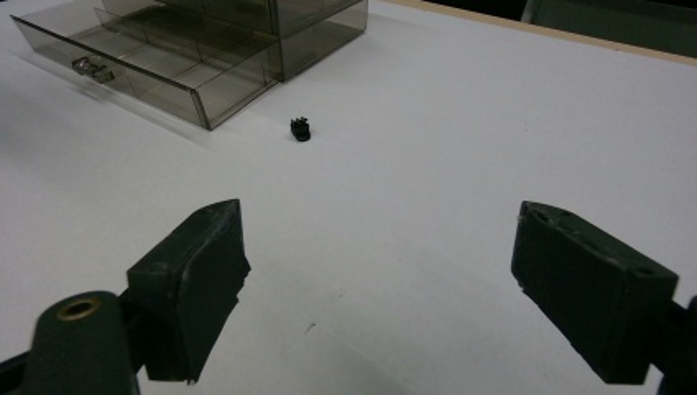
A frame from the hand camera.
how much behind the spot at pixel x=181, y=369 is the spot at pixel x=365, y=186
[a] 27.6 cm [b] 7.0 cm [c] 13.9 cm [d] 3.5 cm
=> [c] 13.9 cm
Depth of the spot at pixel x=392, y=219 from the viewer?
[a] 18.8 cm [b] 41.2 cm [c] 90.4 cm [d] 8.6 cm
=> [a] 18.8 cm
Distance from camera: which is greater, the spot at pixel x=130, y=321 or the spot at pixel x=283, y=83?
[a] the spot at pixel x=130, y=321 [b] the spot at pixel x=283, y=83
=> [b] the spot at pixel x=283, y=83
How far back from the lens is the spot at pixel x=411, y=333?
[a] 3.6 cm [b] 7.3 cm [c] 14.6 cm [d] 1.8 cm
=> [c] 14.6 cm
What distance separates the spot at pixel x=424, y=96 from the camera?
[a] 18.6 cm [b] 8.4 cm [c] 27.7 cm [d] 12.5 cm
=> [c] 27.7 cm
